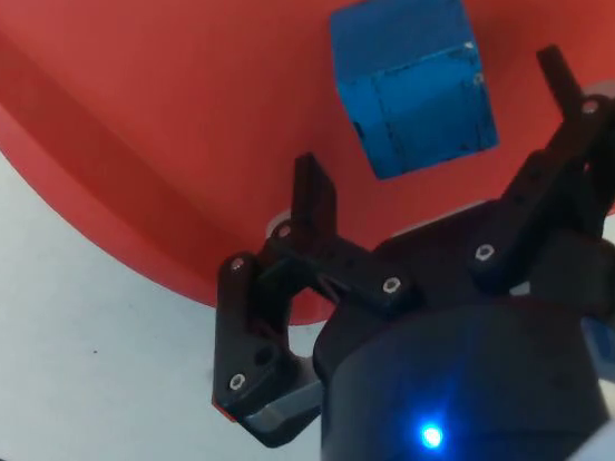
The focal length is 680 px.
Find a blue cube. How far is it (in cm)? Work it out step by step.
Pixel: (406, 55)
Endpoints: (342, 101), (478, 56)
Apparent size = √((478 - 342)² + (101 - 56)²) = 143 px
Physical size ≈ 4.7 cm
Distance from the camera = focal length · physical size / apparent size = 680 · 4.7 / 143 = 22.3 cm
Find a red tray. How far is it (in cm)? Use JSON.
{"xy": [154, 85], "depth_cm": 29.0}
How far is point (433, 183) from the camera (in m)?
0.338
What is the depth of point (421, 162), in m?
0.253
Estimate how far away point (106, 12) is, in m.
0.265
